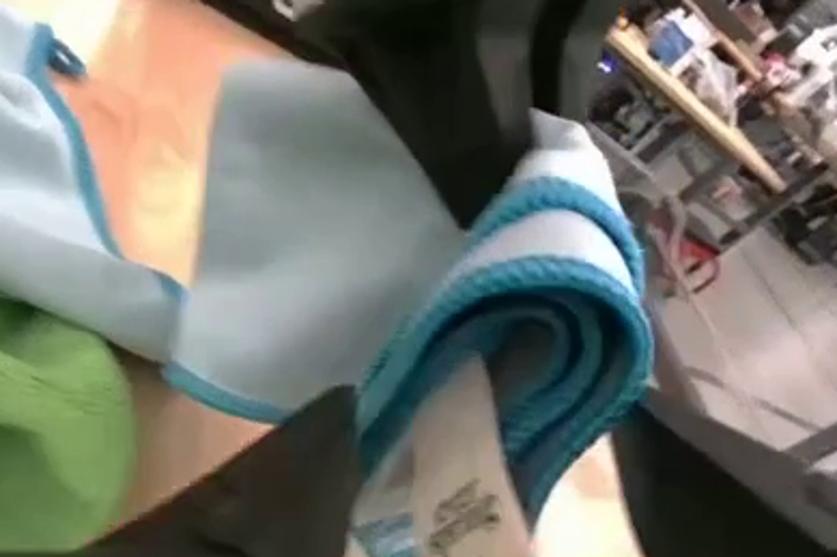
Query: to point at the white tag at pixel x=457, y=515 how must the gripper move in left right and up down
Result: Left: 5 millimeters, down: 9 millimeters.
